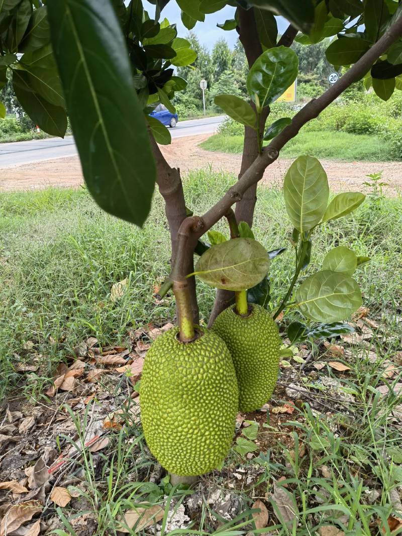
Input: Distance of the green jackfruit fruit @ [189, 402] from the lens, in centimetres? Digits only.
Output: 94.5
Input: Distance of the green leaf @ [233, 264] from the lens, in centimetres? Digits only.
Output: 93.9
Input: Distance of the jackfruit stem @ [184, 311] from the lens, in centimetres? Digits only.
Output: 96.8
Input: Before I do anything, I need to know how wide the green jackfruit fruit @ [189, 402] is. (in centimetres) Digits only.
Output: 18.4
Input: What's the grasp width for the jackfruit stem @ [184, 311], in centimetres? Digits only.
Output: 2.6
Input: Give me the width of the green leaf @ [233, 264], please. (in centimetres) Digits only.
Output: 9.2
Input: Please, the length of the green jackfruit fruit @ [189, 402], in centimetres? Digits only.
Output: 28.0
